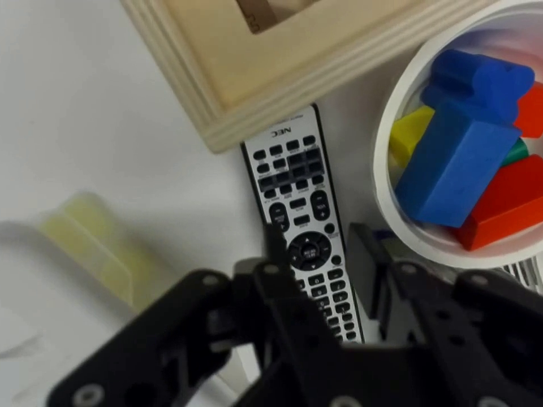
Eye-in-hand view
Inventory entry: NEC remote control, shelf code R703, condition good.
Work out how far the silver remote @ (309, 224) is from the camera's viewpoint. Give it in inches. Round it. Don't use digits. Eleven inches
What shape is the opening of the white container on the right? Round
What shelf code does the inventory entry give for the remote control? R703
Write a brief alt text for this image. Robot gripper above a tabletop of household items
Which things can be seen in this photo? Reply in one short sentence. A remote control, a wooden object, a white container of colourful blocks and a black gripper are in view.
